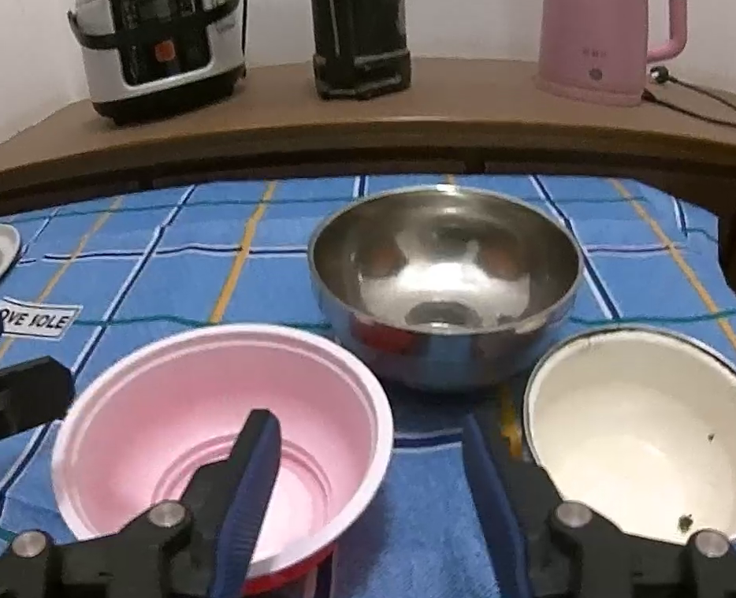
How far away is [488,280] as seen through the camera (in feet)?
0.82

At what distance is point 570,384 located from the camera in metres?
0.18

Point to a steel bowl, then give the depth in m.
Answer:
[447,287], 0.261 m

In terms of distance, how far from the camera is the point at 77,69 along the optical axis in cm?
74.6

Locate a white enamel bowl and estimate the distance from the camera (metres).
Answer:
(652, 448), 0.181 metres

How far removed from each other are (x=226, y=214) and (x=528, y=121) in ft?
0.96

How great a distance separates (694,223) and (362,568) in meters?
0.42

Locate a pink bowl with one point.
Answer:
(226, 432)

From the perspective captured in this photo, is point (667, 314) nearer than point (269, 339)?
No

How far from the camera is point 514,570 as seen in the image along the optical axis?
72 millimetres

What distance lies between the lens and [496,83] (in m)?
0.56

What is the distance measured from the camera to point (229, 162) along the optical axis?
0.46 metres

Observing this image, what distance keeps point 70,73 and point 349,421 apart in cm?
96.1

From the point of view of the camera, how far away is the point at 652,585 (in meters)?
0.06

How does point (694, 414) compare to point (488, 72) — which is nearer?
point (694, 414)

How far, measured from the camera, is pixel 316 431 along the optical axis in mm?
187

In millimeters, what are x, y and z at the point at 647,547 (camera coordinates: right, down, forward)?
(51, 46, 69)

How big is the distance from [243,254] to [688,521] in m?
0.31

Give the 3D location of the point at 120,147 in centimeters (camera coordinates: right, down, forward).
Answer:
(-26.4, -16.2, 44.7)

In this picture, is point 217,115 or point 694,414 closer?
point 694,414
